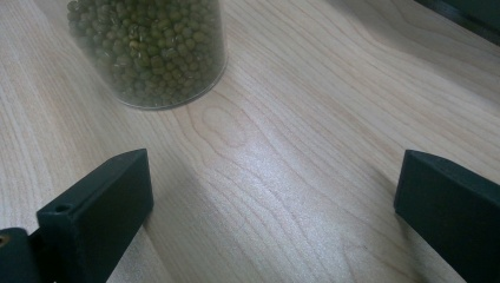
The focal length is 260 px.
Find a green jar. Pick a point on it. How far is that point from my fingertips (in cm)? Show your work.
Where the fingertips would meet: at (269, 156), depth: about 11.2 cm
Green jar: at (150, 41), depth: about 7.4 cm
Ahead = object depth - fingertip depth = 7.4 - 11.2 = -3.8 cm
Right of the fingertips: about -3.7 cm
Down from the fingertips: about -3.5 cm
Distance = sqrt(ahead^2 + right^2 + down^2) = sqrt((-3.8)^2 + (-3.7)^2 + (-3.5)^2) = 6.4 cm
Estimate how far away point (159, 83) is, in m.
0.084
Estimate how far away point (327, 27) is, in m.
0.114
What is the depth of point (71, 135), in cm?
9.1
